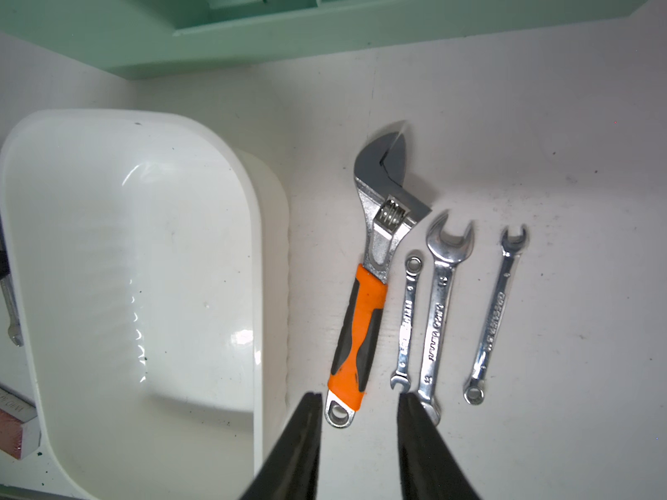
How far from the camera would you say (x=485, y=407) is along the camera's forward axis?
195mm

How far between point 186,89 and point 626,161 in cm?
27.9

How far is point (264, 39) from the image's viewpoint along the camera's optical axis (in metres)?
0.16

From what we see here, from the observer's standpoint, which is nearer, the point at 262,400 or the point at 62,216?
the point at 262,400

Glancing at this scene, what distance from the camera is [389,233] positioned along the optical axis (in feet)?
0.58

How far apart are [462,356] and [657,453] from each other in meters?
0.14

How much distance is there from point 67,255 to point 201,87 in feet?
0.51

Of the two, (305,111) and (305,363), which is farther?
(305,363)

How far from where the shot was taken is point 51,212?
0.21 meters

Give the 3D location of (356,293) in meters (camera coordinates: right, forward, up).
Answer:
(0.016, 0.186, -0.027)

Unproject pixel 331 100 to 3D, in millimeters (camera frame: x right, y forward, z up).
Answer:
(0, 179, 89)

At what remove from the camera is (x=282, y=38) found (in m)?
0.16

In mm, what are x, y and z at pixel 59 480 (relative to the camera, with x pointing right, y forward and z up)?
(-289, 320, -228)

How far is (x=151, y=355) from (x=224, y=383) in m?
0.07

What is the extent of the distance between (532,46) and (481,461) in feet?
0.86

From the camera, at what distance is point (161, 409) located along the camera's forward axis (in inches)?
10.21

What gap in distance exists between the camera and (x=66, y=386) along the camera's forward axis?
8.75 inches

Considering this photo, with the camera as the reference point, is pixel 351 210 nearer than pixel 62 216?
Yes

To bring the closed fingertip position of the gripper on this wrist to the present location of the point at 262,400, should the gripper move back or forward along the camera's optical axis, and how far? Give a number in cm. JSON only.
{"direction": "forward", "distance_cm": 6.1}

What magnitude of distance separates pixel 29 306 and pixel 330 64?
0.823 feet

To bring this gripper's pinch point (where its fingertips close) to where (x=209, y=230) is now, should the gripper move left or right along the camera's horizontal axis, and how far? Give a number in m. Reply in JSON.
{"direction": "left", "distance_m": 0.098}

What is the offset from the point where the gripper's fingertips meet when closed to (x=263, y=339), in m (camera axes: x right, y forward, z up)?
(-0.043, 0.054, 0.007)

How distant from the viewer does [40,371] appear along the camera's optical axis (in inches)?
8.24

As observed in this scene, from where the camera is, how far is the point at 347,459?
0.755 feet

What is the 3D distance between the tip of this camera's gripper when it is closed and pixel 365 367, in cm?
10.2
